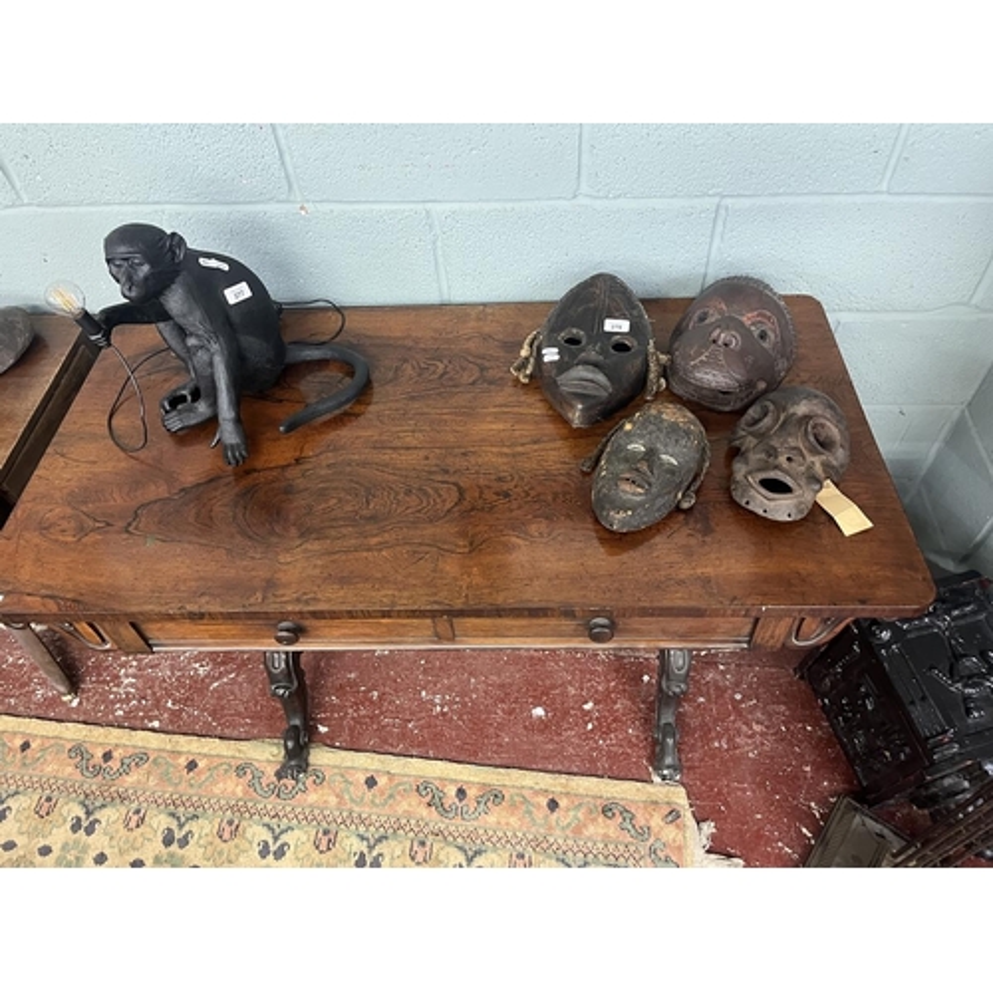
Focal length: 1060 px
Tell me if the african mask located at [592, 352] would slide into a 8 centimeters opening without touching the sides. Answer in JSON. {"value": false}
How far back from the lens is the african mask located at [592, 352] (centimetres)? Answer in JSON. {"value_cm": 153}
